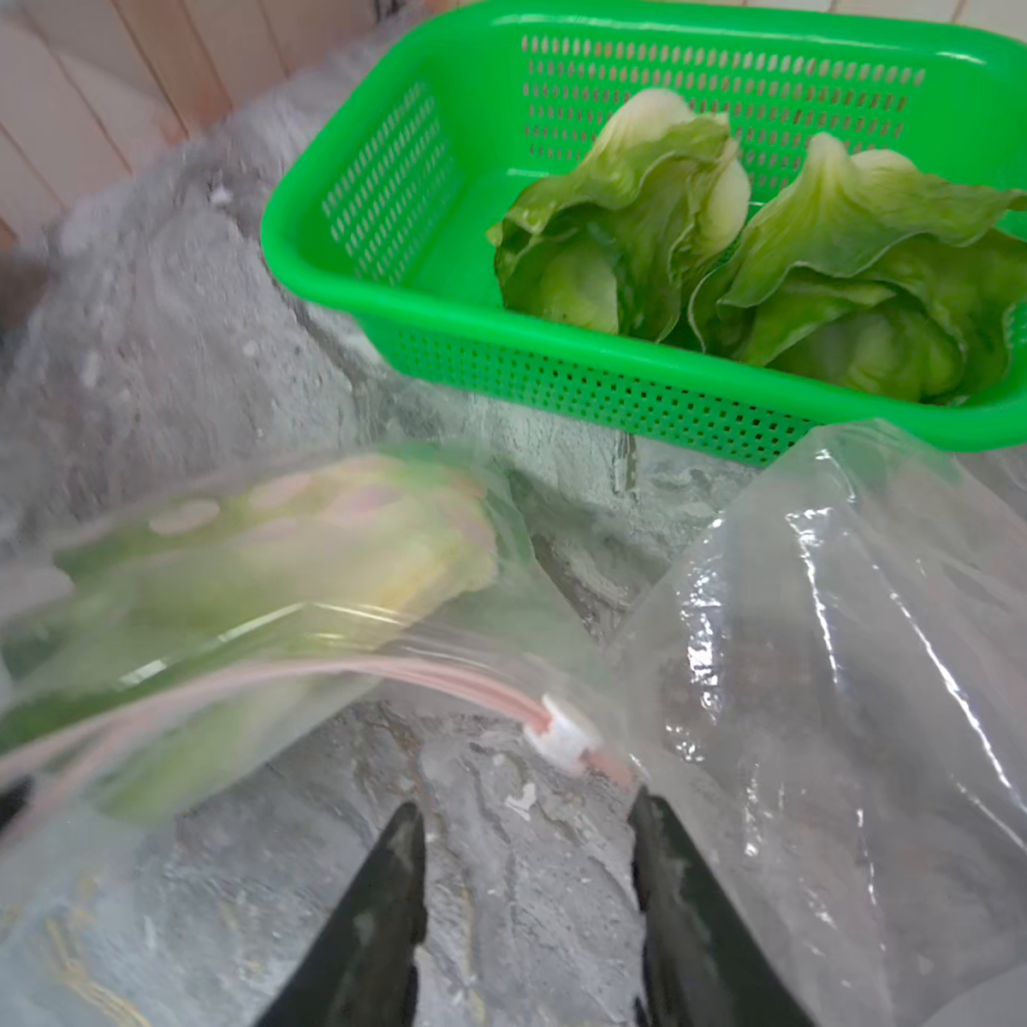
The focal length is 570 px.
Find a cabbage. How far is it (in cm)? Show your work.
Location: (607, 240)
Endpoints: (562, 175), (703, 270)
Size in pixels = √((703 - 562)² + (270 - 175)²) = 170 px
Physical size ≈ 8.1 cm
Distance from the camera = focal length × physical size / size in pixels = 570 × 8.1 / 170 = 27.2 cm
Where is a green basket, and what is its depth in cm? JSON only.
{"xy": [481, 109], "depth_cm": 40.9}
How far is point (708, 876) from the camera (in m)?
0.07
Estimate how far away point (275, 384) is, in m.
0.37
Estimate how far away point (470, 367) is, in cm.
31.2
